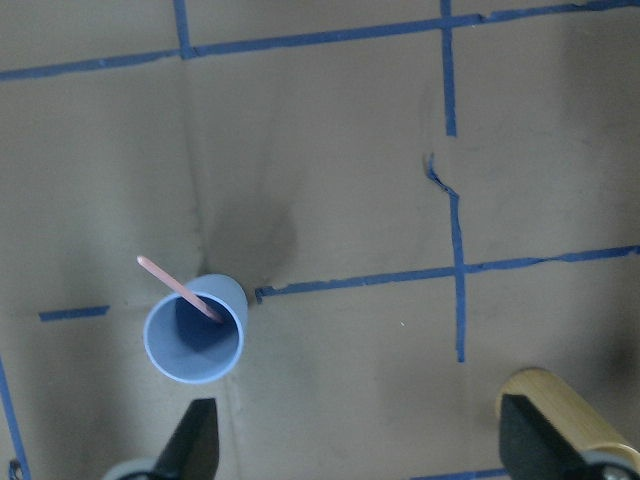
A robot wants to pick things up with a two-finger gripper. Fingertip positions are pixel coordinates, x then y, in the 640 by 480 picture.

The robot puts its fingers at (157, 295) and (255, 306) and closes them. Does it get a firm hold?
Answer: Yes

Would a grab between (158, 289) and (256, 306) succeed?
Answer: Yes

